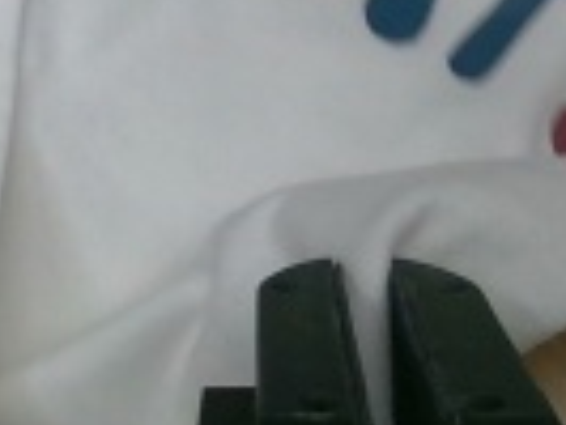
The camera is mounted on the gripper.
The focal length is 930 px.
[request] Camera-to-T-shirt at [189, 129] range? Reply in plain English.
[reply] From the viewpoint of this photo, the T-shirt at [189, 129] is 14.9 cm away.
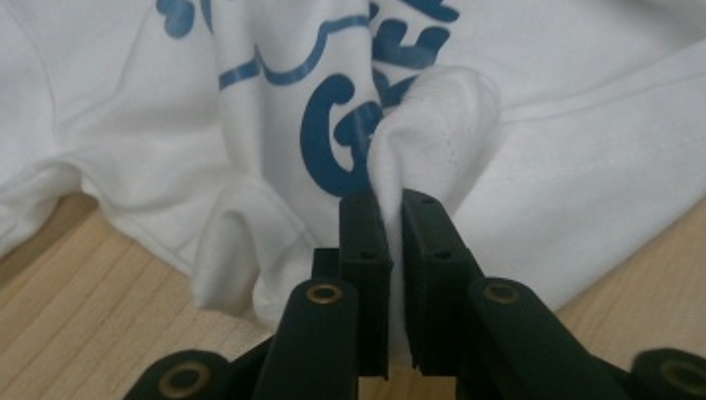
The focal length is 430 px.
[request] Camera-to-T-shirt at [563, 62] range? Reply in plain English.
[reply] From the viewpoint of this photo, the T-shirt at [563, 62] is 13.8 cm away.
